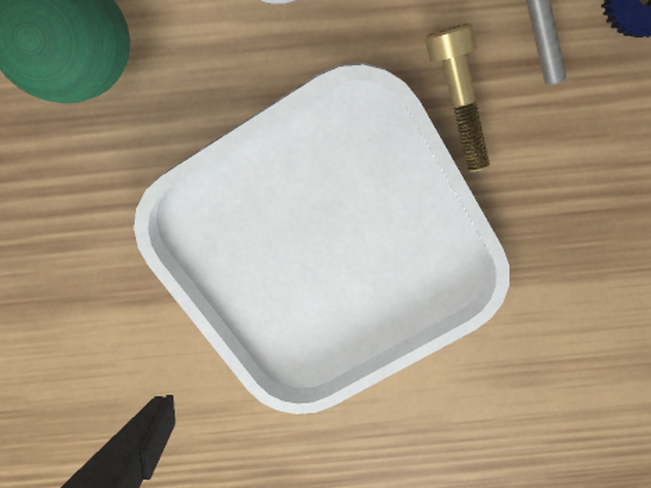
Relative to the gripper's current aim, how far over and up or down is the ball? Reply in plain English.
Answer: Approximately 13 centimeters to the left and 7 centimeters up.
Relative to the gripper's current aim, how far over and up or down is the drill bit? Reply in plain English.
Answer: Approximately 8 centimeters to the right and 7 centimeters up.
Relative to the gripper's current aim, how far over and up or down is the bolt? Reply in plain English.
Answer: Approximately 4 centimeters to the right and 4 centimeters up.
